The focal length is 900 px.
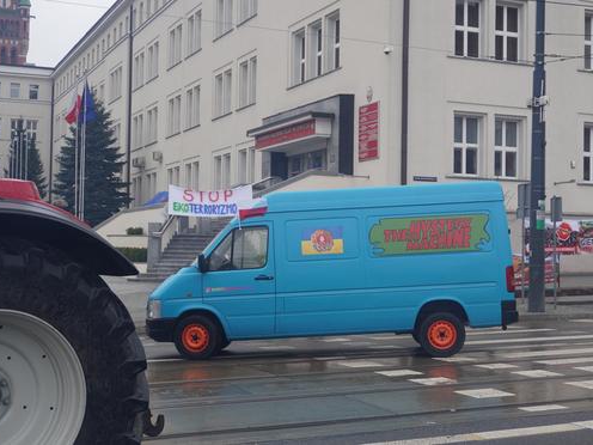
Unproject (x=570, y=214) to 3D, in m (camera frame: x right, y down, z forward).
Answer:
(9.50, -0.27, 30.87)

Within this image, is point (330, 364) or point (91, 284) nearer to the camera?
point (91, 284)

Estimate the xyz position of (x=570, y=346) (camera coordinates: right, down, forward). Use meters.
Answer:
(4.17, 1.88, 13.54)

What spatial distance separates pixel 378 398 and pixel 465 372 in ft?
7.44

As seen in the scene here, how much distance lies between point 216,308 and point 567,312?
10.7m

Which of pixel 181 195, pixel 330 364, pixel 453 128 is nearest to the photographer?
pixel 330 364

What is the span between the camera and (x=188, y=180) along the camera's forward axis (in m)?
47.4

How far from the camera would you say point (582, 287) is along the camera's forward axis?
2587 cm

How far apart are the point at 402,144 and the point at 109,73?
39686 millimetres

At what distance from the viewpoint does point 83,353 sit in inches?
169

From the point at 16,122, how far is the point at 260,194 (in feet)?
81.0

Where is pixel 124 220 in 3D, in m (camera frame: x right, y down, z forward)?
(-7.94, -0.08, 41.83)

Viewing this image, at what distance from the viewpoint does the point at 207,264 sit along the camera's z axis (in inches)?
501

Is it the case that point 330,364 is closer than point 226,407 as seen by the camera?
No

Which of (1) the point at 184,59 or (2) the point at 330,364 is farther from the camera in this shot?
(1) the point at 184,59

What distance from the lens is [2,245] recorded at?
4.18 metres

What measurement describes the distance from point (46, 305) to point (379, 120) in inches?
976

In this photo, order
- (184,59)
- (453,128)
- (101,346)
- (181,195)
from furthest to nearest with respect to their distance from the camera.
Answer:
(184,59) > (453,128) > (181,195) > (101,346)

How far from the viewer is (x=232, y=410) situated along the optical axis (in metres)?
8.33

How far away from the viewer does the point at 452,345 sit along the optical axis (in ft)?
41.2

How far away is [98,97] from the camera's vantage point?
217 ft

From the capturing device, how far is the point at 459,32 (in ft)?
97.0

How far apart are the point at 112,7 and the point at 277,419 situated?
182 ft
